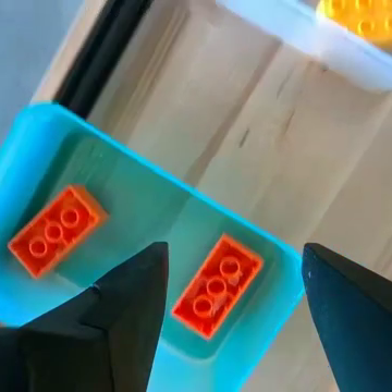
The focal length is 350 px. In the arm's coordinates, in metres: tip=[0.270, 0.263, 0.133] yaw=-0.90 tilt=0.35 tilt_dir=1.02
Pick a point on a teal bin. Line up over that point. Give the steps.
Teal bin: at (1, 222)
Spot straight below the gripper: (250, 222)
Error right in the picture ≈ -0.167 m
Error up in the picture ≈ 0.002 m
Picture right, in the arm's axes = (cos(yaw), sin(yaw)) = (cos(-0.90), sin(-0.90)) = (0.622, -0.783)
Picture up, in the arm's axes = (-sin(yaw), cos(yaw)) = (0.783, 0.622)
Move = error right * picture right + error up * picture up = -0.167 * (0.622, -0.783) + 0.002 * (0.783, 0.622) = (-0.102, 0.132) m
Target = tip + move = (0.270, 0.263) + (-0.102, 0.132) = (0.168, 0.395) m
Distance to move = sqrt((-0.102)^2 + 0.132^2) = 0.167 m
Lined up already (within 0.02 m)? 0.167 >= 0.02, so no
